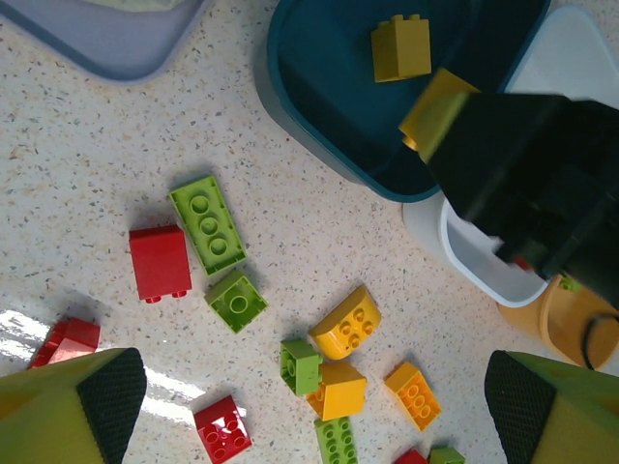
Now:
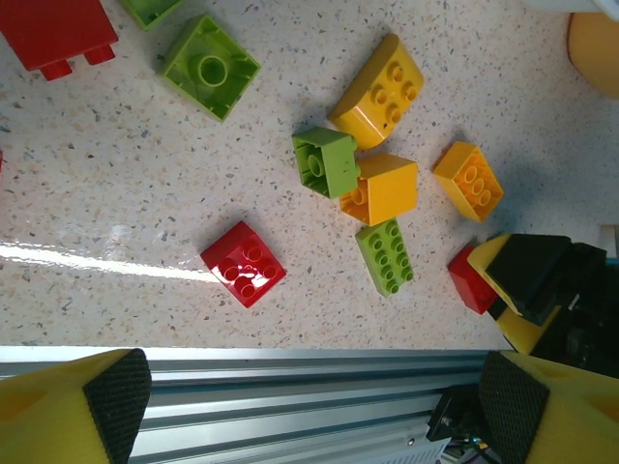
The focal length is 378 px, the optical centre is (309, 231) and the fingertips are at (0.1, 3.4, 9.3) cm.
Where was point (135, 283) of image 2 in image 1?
[141, 428]
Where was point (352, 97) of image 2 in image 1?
[328, 323]
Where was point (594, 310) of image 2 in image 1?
out of view
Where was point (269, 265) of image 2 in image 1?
[240, 436]
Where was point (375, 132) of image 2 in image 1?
[341, 350]
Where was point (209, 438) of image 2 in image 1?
out of view
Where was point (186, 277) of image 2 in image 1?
[177, 431]
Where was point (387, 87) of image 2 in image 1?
[352, 324]
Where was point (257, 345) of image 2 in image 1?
out of view
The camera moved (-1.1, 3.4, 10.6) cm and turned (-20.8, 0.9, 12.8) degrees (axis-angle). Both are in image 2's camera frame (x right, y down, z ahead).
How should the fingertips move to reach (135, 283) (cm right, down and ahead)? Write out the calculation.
Match in image 1: (141, 428)
Lens distortion: small
Corrected for the turn = (141, 428) rotated by (20.8, -0.9, -12.8) degrees = (183, 305)
Disparity in x = 183 - 135 = 48 px
Pixels from centre = 183 - 309 = -126 px
Depth = (focal length × move right - pixels from centre × move ahead) / disparity = (378 × (-1.1) - (-126) × 10.6) / 48 = (-415.8 - (-1335.6)) / 48 = 919.8 / 48 = 19.2 cm
Right of the camera = (x - centre x) × depth / focal length = (135 - 309) × 19.2 / 378 = -8.8 cm
Down from the camera = (y - centre y) × depth / focal length = (283 - 231) × 19.2 / 378 = 2.6 cm
Offset = (right, down, depth) - fingertips = (-8.8, 2.6, 19.2) - (0.1, 3.4, 9.3) = (-8.9, -0.8, 9.9) cm
Would the fingertips close on that exact spot? no
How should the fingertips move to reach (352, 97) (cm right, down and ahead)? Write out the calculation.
Match in image 1: (328, 323)
Lens distortion: small
Corrected for the turn = (328, 323) rotated by (20.8, -0.9, -12.8) degrees = (326, 179)
Disparity in y = 179 - 97 = 82 px
Pixels from centre = 179 - 231 = -52 px
Depth = (focal length × move down - pixels from centre × move ahead) / disparity = (378 × 3.4 - (-52) × 10.6) / 82 = (1285.2 - (-551.2)) / 82 = 1836.4 / 82 = 22.4 cm
Right of the camera = (x - centre x) × depth / focal length = (352 - 309) × 22.4 / 378 = 2.5 cm
Down from the camera = (y - centre y) × depth / focal length = (97 - 231) × 22.4 / 378 = -7.9 cm
Offset = (right, down, depth) - fingertips = (2.5, -7.9, 22.4) - (0.1, 3.4, 9.3) = (2.4, -11.3, 13.1) cm
Would the fingertips close on that exact spot? no
